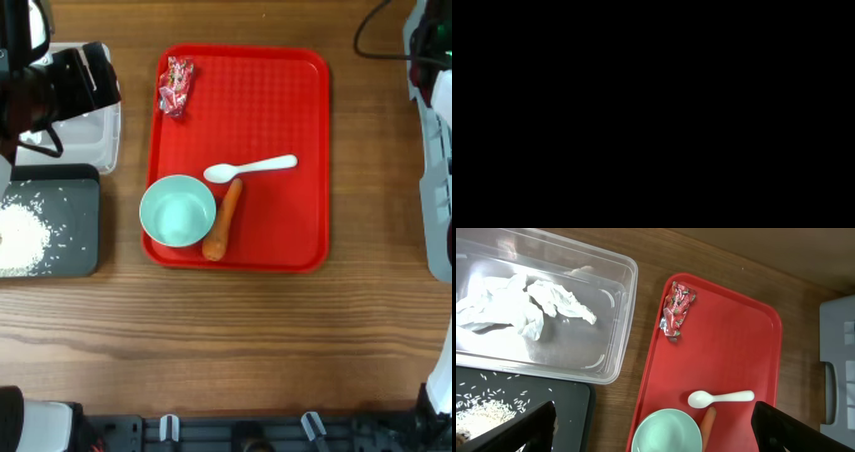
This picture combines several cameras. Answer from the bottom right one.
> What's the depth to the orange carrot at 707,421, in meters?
0.376m.
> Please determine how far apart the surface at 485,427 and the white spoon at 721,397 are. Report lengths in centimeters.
39.3cm.
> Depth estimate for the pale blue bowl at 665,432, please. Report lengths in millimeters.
355mm.
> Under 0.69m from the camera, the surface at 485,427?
Yes.
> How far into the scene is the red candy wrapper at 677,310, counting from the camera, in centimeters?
40.2cm.
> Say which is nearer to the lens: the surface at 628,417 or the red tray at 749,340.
The surface at 628,417.
